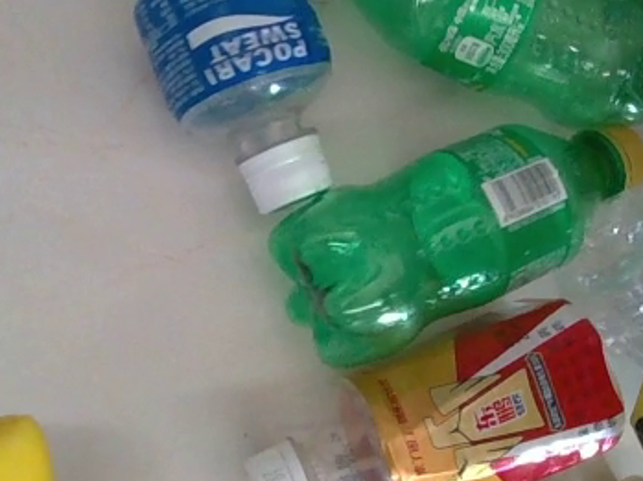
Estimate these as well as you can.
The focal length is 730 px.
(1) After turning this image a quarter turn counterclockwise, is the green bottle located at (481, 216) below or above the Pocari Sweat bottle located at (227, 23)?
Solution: Above
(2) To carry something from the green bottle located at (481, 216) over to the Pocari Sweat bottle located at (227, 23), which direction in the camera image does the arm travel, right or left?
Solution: Left
